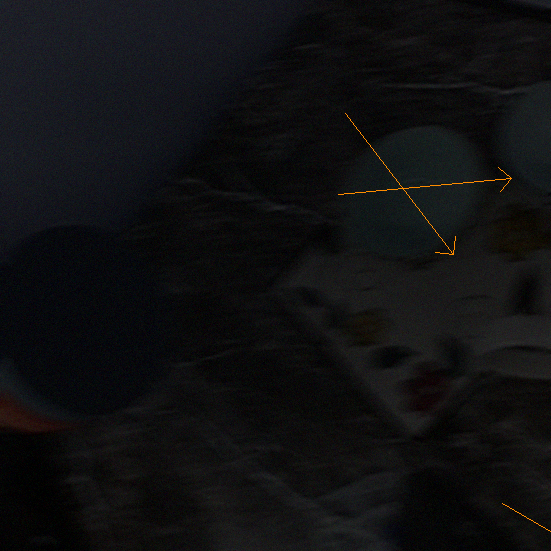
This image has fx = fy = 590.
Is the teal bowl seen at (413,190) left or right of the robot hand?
Looks like right.
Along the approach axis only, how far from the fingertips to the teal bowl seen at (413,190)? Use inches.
14.3 inches ahead.
